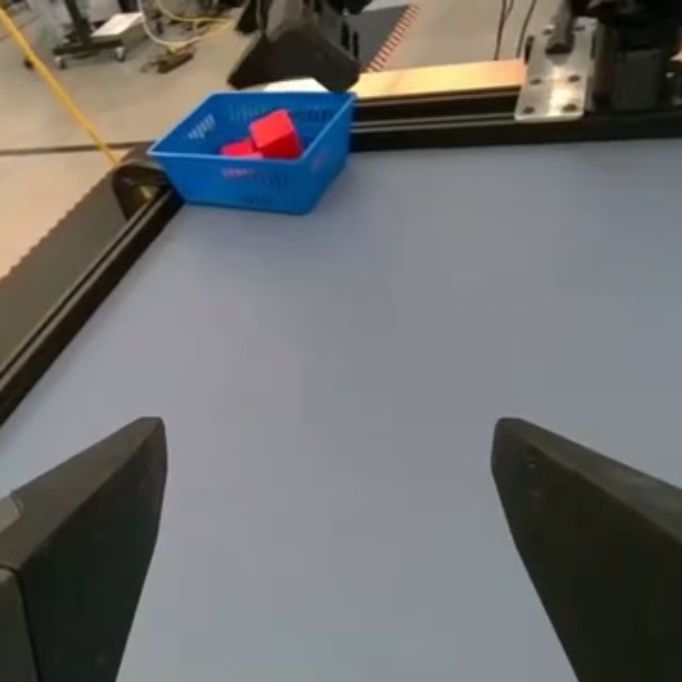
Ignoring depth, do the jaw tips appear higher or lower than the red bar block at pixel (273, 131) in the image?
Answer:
The jaw tips are lower in the image.
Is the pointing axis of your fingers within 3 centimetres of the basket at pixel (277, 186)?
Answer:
Yes.
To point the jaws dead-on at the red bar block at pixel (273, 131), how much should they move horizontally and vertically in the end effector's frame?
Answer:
Left by 1 centimetre / up by 5 centimetres.
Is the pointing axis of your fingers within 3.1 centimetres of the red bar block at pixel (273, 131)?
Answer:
No.
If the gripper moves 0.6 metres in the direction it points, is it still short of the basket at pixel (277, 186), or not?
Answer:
No.
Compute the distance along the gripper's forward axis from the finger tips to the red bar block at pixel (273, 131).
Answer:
43 centimetres.
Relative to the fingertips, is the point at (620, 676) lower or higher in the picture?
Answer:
The point at (620, 676) is lower in the picture.
